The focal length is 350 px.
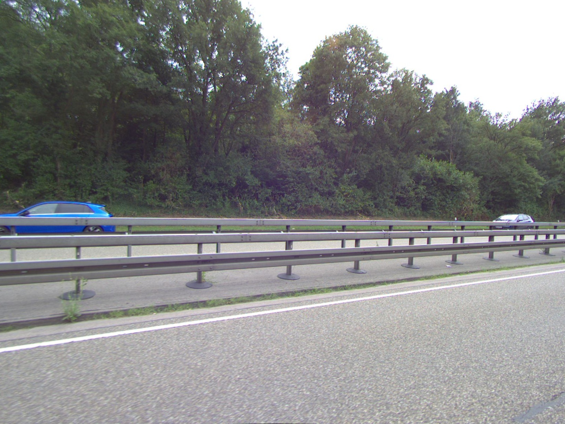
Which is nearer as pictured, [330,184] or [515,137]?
[330,184]

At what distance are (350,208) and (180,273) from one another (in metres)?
27.2

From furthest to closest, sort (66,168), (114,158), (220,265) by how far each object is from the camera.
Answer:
(114,158), (66,168), (220,265)

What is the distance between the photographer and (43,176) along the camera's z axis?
65.3 feet

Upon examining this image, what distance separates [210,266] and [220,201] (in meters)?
19.2

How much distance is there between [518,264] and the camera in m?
10.8

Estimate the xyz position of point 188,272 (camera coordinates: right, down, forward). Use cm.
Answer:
(-194, 119, 708)

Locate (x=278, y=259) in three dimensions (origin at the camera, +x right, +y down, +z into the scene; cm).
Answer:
(-9, 93, 709)

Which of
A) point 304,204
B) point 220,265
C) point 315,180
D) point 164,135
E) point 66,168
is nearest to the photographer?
point 220,265

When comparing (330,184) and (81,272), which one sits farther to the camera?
(330,184)

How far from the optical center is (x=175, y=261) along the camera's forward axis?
6012 millimetres

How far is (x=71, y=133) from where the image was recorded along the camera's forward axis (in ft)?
75.3

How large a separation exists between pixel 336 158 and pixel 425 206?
1307cm

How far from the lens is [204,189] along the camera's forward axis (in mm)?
25208

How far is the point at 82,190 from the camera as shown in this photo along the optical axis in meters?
21.1

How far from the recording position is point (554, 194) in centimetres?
5503

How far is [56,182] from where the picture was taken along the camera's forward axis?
20.2 meters

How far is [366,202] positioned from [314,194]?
628 centimetres

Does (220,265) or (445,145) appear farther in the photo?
(445,145)

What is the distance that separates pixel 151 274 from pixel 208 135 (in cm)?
1997

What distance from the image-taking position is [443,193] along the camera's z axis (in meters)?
38.8

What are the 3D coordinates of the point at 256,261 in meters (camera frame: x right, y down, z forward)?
(-0.51, 0.94, 6.84)

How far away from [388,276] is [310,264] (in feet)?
6.06
